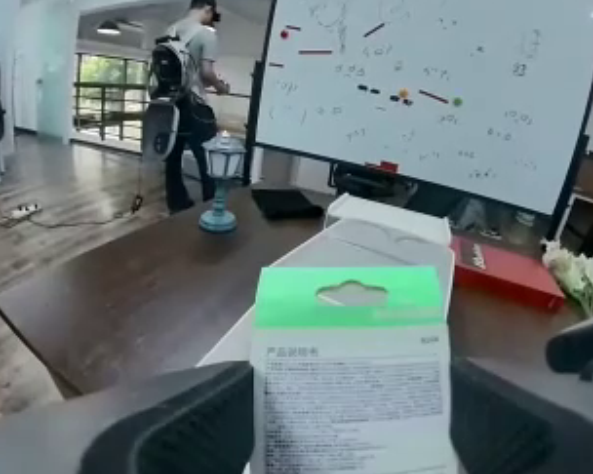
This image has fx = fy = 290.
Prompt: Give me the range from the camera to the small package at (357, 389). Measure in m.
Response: ~0.087 metres

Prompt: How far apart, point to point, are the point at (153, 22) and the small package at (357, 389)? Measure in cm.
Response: ~483.0 centimetres

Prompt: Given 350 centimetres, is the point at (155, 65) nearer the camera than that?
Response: yes

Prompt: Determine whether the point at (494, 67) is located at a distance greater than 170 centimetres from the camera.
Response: no

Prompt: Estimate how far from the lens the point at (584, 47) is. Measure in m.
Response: ~0.557 metres

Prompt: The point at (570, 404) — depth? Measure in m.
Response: ~0.043 metres

